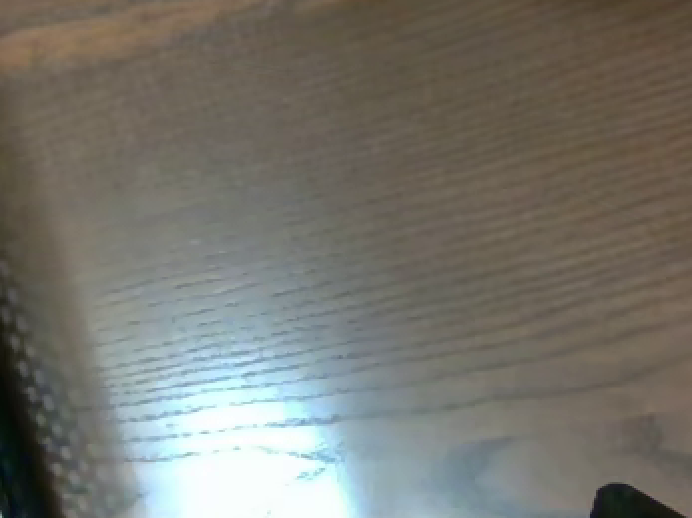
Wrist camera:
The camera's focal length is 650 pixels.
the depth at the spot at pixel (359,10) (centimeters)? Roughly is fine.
24 centimeters
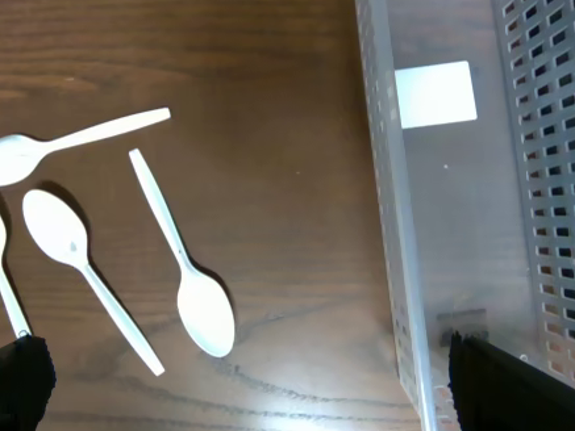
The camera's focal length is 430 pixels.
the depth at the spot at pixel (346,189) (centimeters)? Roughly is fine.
33 centimeters
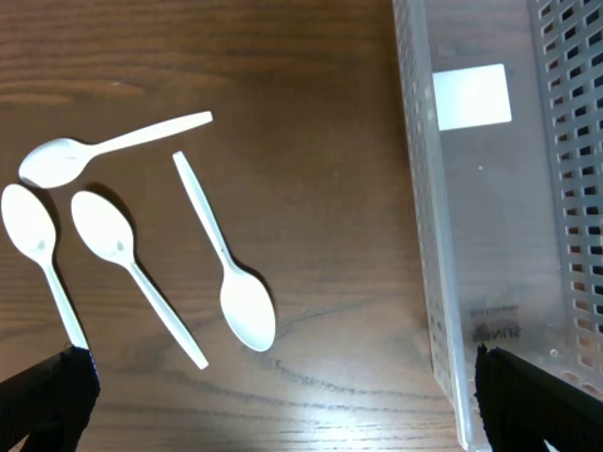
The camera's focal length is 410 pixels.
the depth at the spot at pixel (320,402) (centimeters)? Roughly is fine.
32 centimeters
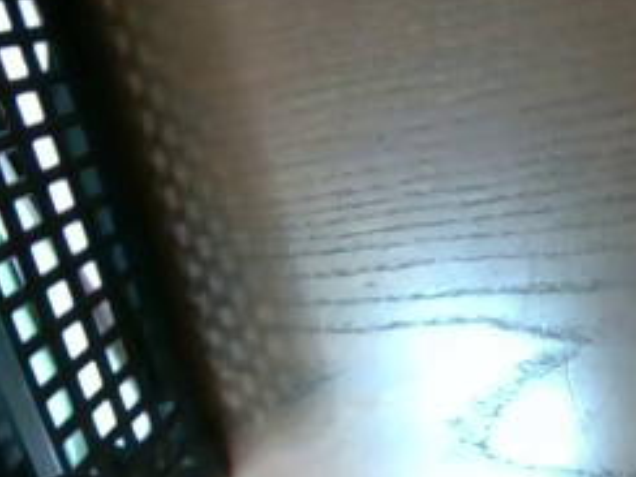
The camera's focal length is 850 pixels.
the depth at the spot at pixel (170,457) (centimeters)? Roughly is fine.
29 centimeters
